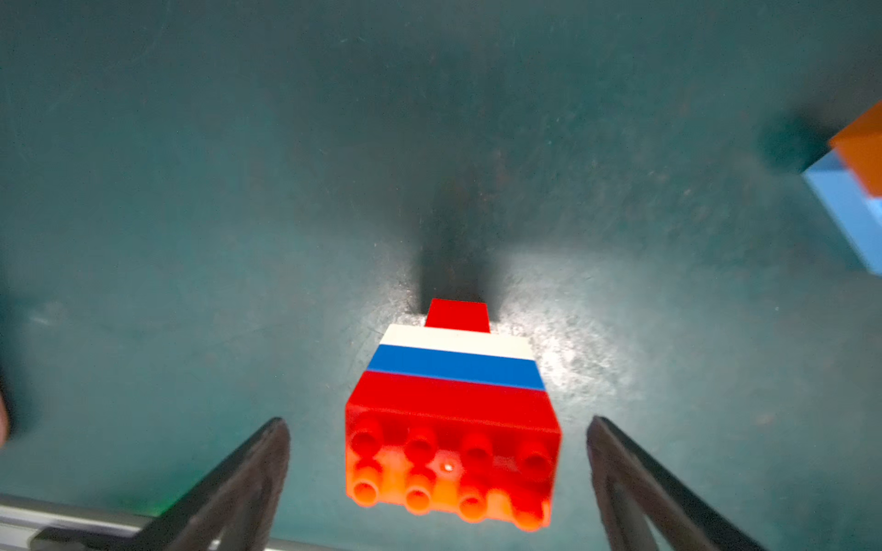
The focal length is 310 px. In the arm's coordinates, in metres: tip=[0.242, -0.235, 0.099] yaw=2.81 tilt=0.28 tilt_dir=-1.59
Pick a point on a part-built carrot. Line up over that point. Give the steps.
Part-built carrot: at (454, 410)
Going straight down, the gripper lands at: (438, 443)
Error right in the image ≈ 0.005 m
Error up in the image ≈ 0.011 m
Image right, in the arm's axes = (cos(yaw), sin(yaw)) = (cos(2.81), sin(2.81)) = (-0.946, 0.326)
Image up, in the arm's axes = (-sin(yaw), cos(yaw)) = (-0.326, -0.946)
Move = error right * image right + error up * image up = 0.005 * (-0.946, 0.326) + 0.011 * (-0.326, -0.946) = (-0.008, -0.009) m
Target = tip + move = (0.242, -0.235) + (-0.008, -0.009) = (0.234, -0.244) m
Distance to move = sqrt((-0.008)^2 + (-0.009)^2) = 0.012 m
Lined up already (within 0.02 m)? 0.012 < 0.02, so yes
